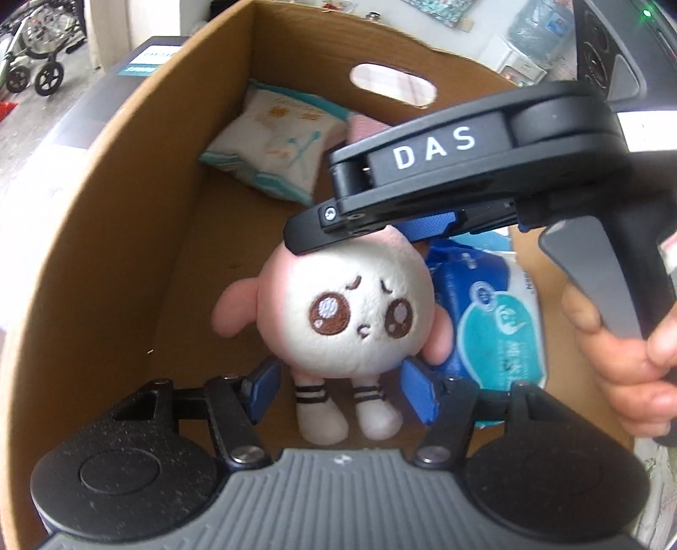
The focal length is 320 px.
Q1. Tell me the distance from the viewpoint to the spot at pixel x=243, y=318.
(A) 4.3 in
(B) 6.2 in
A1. B

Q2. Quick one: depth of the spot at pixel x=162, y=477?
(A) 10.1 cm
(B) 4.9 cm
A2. B

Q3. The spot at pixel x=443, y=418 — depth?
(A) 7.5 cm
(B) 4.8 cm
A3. A

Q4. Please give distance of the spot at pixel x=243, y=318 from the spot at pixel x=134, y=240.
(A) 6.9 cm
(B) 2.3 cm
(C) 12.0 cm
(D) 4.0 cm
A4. A

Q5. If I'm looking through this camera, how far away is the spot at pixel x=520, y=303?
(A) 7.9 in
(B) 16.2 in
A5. A

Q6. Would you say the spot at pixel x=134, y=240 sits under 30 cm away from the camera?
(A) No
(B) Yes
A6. B

